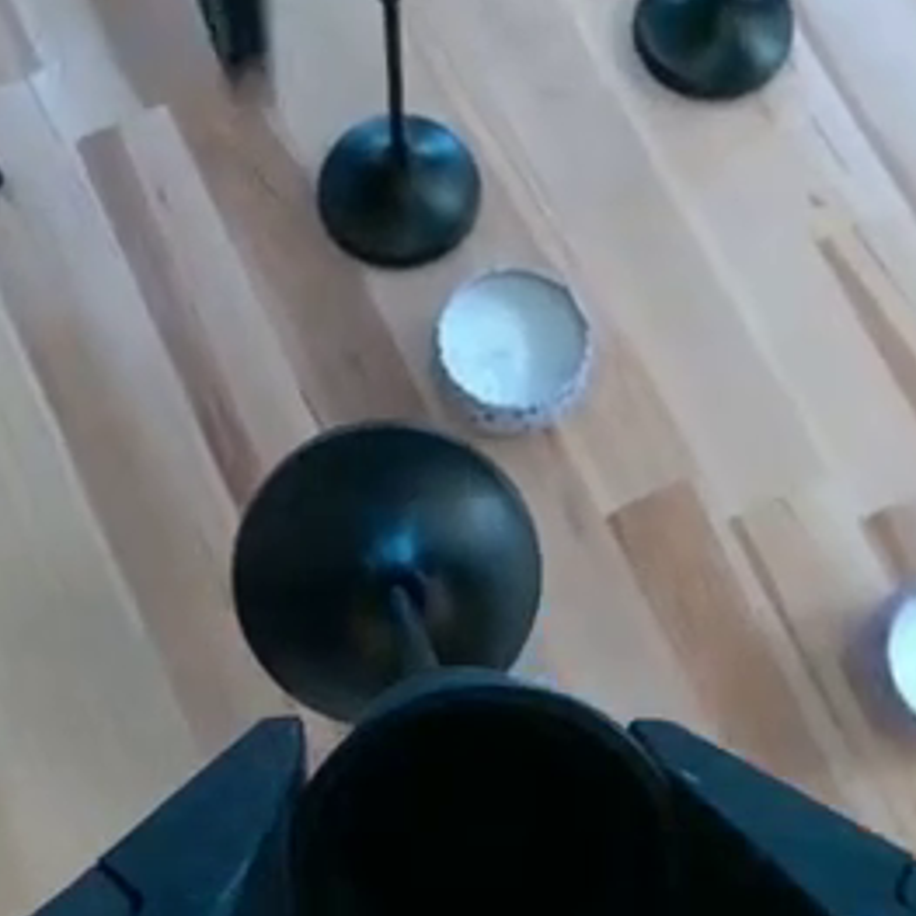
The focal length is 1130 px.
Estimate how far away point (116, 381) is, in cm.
47.5
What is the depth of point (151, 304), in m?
0.482
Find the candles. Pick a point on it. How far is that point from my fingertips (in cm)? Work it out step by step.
Where the fingertips would meet: at (487, 757), depth ≈ 10.9 cm
Candles: at (513, 346), depth ≈ 44.2 cm
Forward = object depth - fingertip depth = 44.2 - 10.9 = 33.3 cm
Right of the fingertips ≈ 4.3 cm
Down from the fingertips ≈ -10.4 cm
Total distance = √(forward² + right² + down²) = √(33.3² + 4.3² + (-10.4)²) = 35.2 cm
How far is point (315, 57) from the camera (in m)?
0.504
